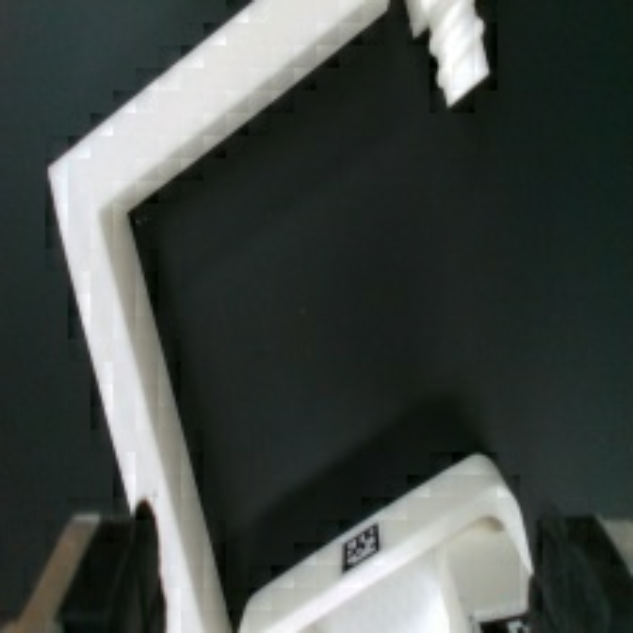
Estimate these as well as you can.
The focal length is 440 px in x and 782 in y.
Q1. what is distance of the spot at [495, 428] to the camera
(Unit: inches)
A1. Approximately 9.4 in.

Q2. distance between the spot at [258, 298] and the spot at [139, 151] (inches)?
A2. Approximately 2.8 in.

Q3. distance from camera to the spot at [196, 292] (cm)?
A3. Approximately 24.4 cm.

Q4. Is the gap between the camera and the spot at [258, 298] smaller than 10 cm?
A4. No.

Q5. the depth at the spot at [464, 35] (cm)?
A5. Approximately 20.2 cm.

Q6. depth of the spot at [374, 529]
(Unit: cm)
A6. Approximately 23.7 cm.

